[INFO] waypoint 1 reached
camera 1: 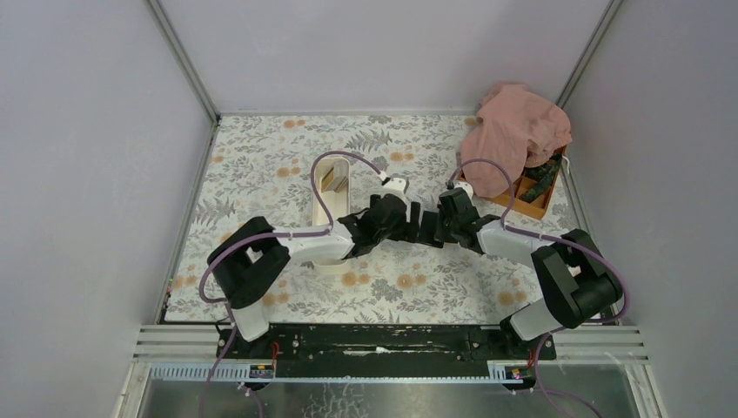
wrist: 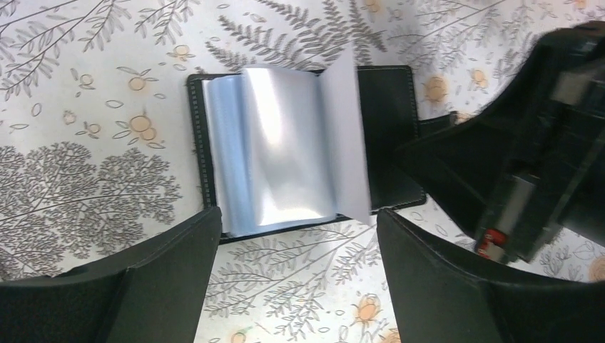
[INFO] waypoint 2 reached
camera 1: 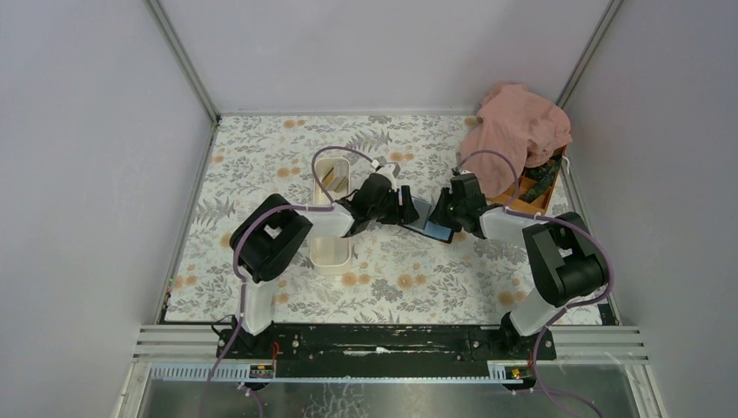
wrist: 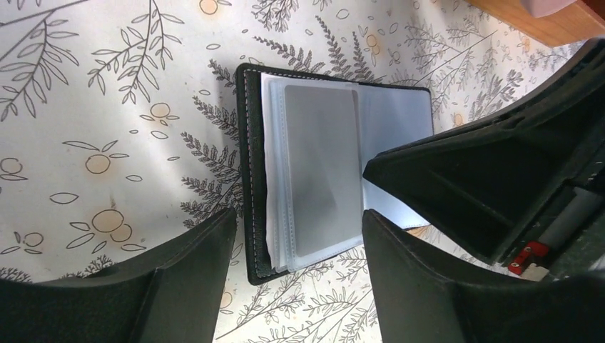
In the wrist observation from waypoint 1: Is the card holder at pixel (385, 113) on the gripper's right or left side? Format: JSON {"result": "right"}
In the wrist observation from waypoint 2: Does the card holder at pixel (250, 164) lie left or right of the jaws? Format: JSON {"result": "left"}
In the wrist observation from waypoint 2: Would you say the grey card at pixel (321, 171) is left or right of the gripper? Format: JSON {"result": "right"}
